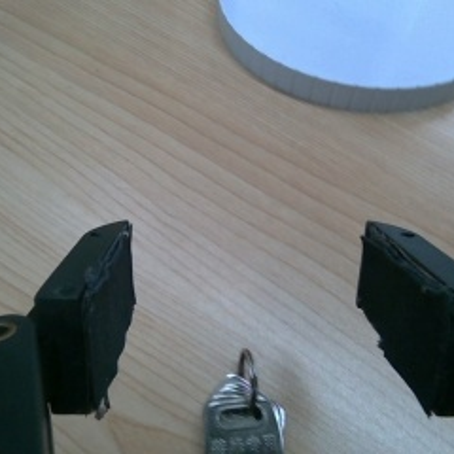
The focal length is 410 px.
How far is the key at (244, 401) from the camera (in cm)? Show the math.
Real size ≈ 2.1 cm
Opposite edges: (209, 401), (273, 401)
Size in pixels = 273 - 209 = 64 px
Depth = focal length × real size / size in pixels = 410 × 2.1 / 64 = 13.5 cm
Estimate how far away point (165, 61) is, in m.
0.23
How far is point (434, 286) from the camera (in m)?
0.07
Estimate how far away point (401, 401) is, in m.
0.14
